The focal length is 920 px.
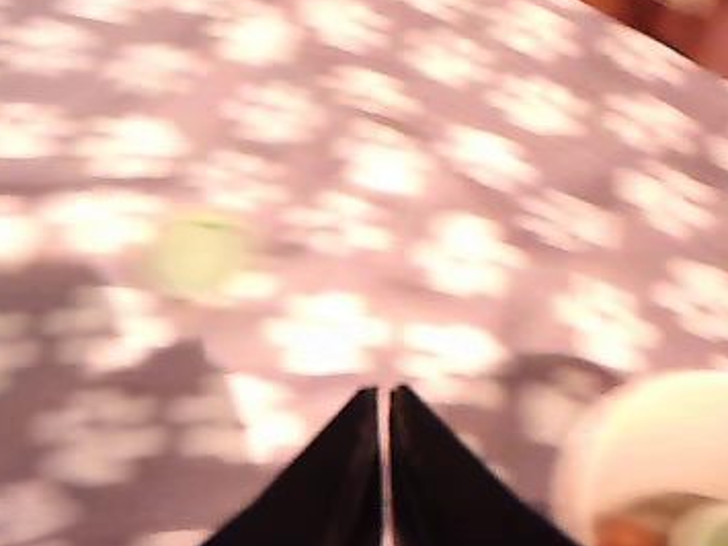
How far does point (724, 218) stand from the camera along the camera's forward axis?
0.35m

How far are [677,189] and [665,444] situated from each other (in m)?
0.14

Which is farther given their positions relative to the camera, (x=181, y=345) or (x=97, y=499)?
(x=181, y=345)

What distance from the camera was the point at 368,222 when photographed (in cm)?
33.4

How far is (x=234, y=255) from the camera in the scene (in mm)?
322

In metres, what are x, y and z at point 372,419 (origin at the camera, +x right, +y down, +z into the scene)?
(0.001, 0.018, 0.117)

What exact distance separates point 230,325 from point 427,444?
0.680 ft

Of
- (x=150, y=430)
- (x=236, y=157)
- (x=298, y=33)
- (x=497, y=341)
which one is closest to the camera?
(x=150, y=430)

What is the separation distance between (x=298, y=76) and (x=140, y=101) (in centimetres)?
6.4

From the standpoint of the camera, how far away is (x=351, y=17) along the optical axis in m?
0.40

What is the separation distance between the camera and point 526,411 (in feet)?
0.98

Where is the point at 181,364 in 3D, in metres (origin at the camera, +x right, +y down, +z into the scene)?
(-0.059, 0.029, 0.301)

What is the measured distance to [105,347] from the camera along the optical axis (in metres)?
0.30

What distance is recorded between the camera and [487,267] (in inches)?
12.79

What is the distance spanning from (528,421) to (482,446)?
1.7 cm

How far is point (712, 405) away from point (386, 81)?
7.79 inches

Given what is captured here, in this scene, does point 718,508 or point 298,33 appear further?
point 298,33

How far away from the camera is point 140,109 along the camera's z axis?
1.178 feet

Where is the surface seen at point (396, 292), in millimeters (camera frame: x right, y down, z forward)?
(11, 7, 319)

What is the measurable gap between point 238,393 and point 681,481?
0.437ft

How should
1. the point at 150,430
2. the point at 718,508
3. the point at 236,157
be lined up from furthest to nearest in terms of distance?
the point at 236,157, the point at 150,430, the point at 718,508

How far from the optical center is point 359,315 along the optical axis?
31.4 cm

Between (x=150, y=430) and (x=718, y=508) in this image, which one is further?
(x=150, y=430)
